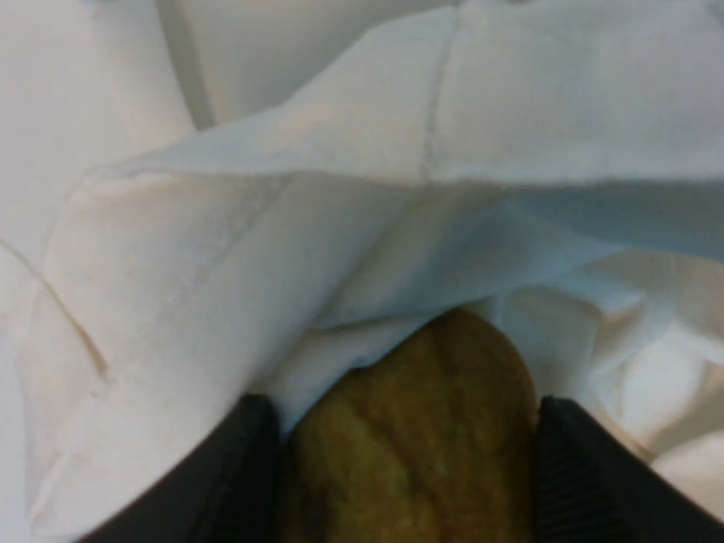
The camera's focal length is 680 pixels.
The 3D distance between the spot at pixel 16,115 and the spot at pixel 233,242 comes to 14.4 cm.
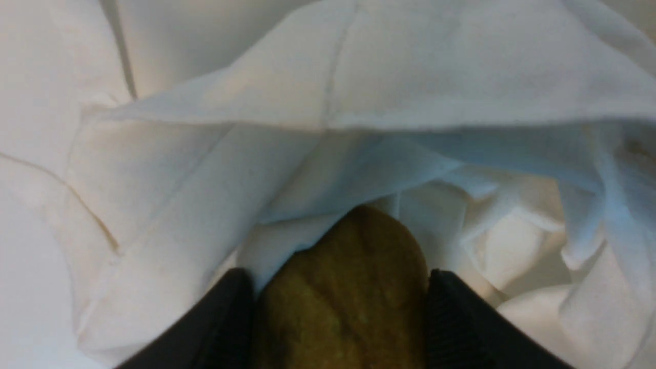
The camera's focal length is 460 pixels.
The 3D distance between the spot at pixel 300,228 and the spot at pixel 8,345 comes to 21.5 cm.
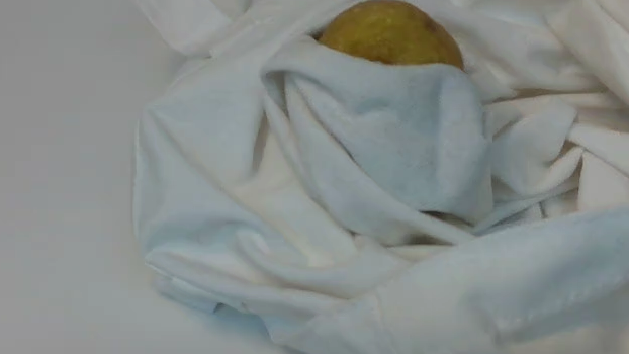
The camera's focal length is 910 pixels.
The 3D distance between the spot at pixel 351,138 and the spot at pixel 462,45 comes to 7.3 cm.
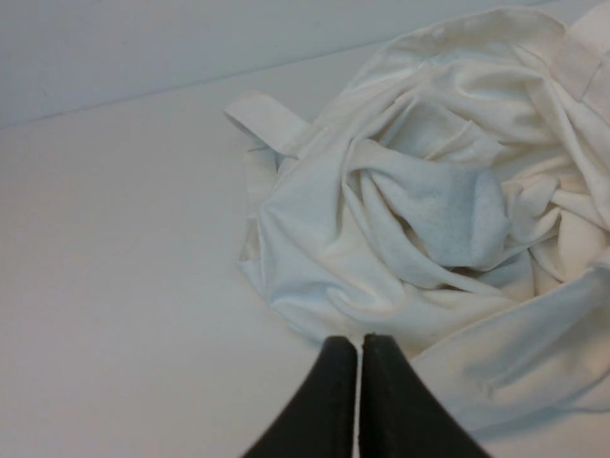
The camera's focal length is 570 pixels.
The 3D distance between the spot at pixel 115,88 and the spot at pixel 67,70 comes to 4.3 cm.
